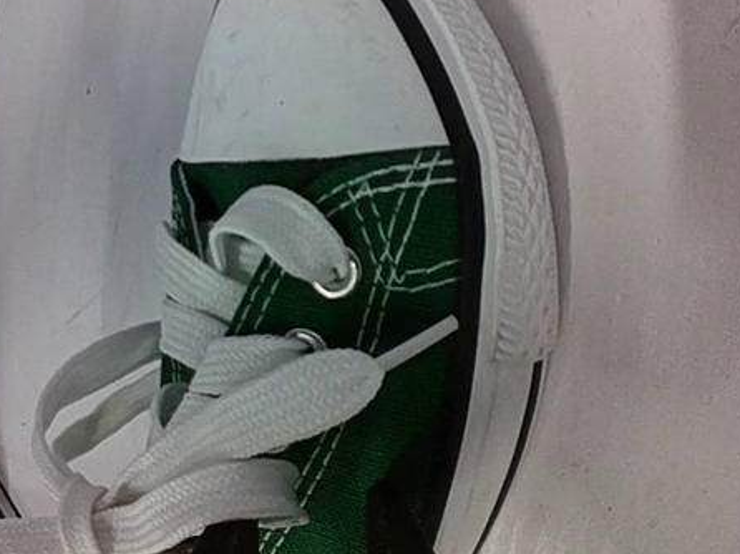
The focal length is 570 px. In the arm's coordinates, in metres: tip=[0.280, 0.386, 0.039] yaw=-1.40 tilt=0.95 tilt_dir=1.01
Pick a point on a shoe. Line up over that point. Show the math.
Shoe: at (334, 379)
Spot straight below the gripper: (325, 498)
Gap right in the image ~ 0.011 m
Gap up in the image ~ 0.026 m
Image right, in the arm's axes = (cos(yaw), sin(yaw)) = (cos(-1.40), sin(-1.40)) = (0.170, -0.985)
Image up, in the arm's axes = (-sin(yaw), cos(yaw)) = (0.985, 0.170)
Move = gap right * image right + gap up * image up = 0.011 * (0.170, -0.985) + 0.026 * (0.985, 0.170) = (0.027, -0.006) m
Target = tip + move = (0.280, 0.386) + (0.027, -0.006) = (0.307, 0.380) m
Length of the move = sqrt(0.027**2 + (-0.006)**2) = 0.028 m
Lined up before the move (within 0.02 m)? 0.028 >= 0.02, so no
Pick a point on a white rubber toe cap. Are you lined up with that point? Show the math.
White rubber toe cap: at (309, 72)
Spot straight below the gripper: (325, 498)
Gap right in the image ~ -0.001 m
Gap up in the image ~ 0.077 m
Image right, in the arm's axes = (cos(yaw), sin(yaw)) = (cos(-1.40), sin(-1.40)) = (0.170, -0.985)
Image up, in the arm's axes = (-sin(yaw), cos(yaw)) = (0.985, 0.170)
Move = gap right * image right + gap up * image up = -0.001 * (0.170, -0.985) + 0.077 * (0.985, 0.170) = (0.076, 0.014) m
Target = tip + move = (0.280, 0.386) + (0.076, 0.014) = (0.356, 0.400) m
Length of the move = sqrt(0.076**2 + 0.014**2) = 0.077 m
Lined up (within 0.02 m)? 0.077 >= 0.02, so no
